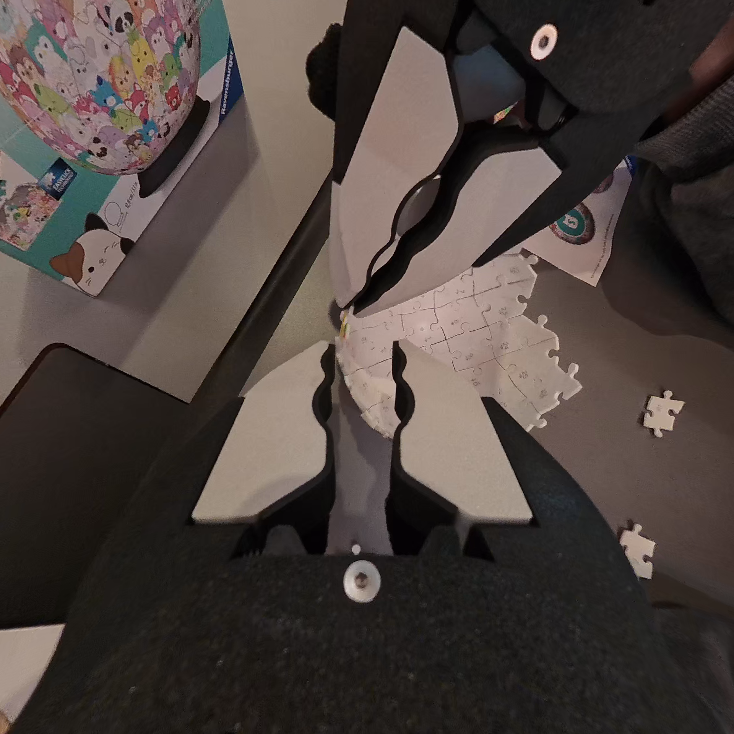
| proximity winner the surface at [297, 54] vs the surface at [440, 223] | surface at [440, 223] |
| which nearer the surface at [680, 411] vs the surface at [58, 274] | surface at [58, 274] |
| depth order the surface at [679, 73] vs the surface at [117, 415] - farther | surface at [117, 415] |
| camera-to-surface at [554, 91] distance (metres) | 0.08 |
